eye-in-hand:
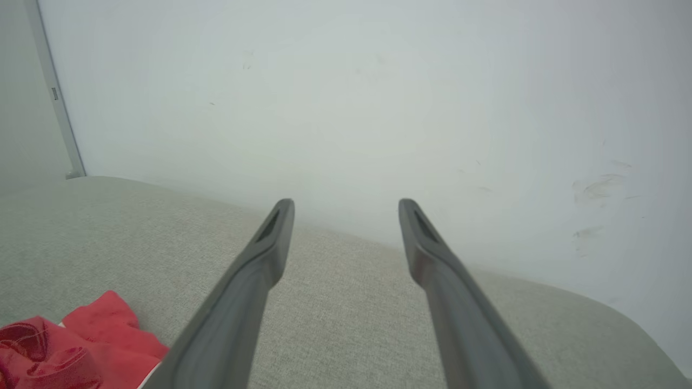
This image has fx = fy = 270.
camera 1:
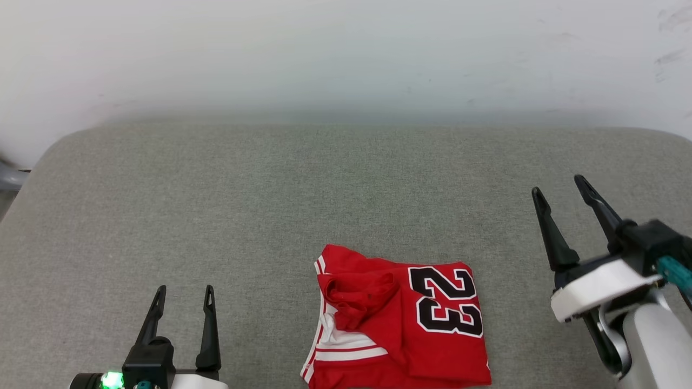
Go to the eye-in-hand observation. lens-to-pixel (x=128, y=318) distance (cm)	23.8
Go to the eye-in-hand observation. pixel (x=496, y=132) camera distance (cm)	49.2
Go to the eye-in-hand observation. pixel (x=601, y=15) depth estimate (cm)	38.7
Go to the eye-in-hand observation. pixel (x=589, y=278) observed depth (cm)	52.6
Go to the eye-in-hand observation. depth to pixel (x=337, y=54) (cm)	52.9
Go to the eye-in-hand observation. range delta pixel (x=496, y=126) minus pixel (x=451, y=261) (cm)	41.1
